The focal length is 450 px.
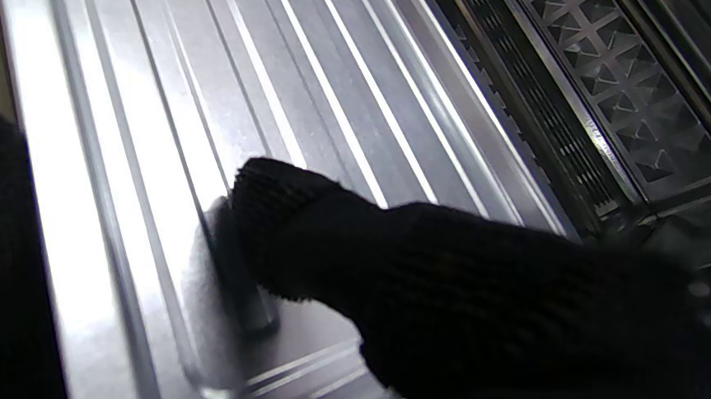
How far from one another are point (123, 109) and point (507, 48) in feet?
0.982

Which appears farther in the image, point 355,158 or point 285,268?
point 355,158

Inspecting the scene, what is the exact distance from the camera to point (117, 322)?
8.2cm

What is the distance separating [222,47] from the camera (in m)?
0.138

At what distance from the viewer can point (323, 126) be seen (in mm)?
150

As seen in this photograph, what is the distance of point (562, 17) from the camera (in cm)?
31.8

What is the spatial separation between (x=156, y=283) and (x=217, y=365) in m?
0.022

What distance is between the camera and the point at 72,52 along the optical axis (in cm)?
9.8

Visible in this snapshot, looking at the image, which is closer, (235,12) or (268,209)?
(268,209)

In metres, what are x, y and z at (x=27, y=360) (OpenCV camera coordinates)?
(-0.058, 0.029, 0.072)

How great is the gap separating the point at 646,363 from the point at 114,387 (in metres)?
0.080

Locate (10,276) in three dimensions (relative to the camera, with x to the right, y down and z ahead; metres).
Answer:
(-0.061, 0.014, 0.071)

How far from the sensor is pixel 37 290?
2.94 inches

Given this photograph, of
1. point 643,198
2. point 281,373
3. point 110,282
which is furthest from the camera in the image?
point 643,198

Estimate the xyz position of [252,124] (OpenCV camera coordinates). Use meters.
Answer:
(-0.031, -0.023, 0.132)

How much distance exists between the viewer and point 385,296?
7.2 centimetres

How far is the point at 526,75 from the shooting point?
332 mm

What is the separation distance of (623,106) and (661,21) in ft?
0.164

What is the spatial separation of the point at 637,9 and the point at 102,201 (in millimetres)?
316

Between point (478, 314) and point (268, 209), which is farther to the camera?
point (268, 209)

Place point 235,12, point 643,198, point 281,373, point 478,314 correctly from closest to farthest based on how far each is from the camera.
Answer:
1. point 478,314
2. point 281,373
3. point 235,12
4. point 643,198

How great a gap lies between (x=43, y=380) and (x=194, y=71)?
8.8 centimetres

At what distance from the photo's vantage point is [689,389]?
55 mm
